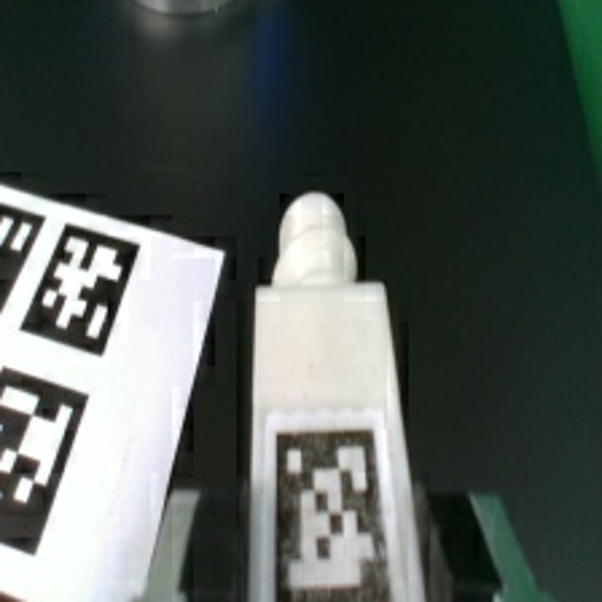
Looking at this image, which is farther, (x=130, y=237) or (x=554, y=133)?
(x=554, y=133)

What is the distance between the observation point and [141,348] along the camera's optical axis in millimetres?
228

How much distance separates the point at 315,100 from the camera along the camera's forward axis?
1.059 ft

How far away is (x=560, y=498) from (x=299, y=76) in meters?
0.236

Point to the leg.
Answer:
(329,377)

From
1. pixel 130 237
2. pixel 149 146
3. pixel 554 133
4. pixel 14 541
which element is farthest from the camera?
pixel 554 133

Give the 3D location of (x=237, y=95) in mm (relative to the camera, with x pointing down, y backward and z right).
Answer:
(-85, -320, -51)

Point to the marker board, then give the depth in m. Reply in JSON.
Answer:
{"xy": [81, 350], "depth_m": 0.224}

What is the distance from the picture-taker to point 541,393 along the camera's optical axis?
0.764 ft

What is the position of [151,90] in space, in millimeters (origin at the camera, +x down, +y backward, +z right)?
(-86, -315, -113)

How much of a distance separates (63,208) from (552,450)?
0.952 feet

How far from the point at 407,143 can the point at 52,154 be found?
24.3cm

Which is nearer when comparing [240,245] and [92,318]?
[92,318]

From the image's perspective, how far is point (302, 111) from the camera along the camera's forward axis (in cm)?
31.6

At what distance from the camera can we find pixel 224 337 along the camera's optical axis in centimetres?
23.4

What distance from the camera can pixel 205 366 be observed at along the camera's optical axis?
0.226 meters

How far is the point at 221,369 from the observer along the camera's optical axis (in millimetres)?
226

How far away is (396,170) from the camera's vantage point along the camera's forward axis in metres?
0.298

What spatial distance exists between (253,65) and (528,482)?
0.817ft
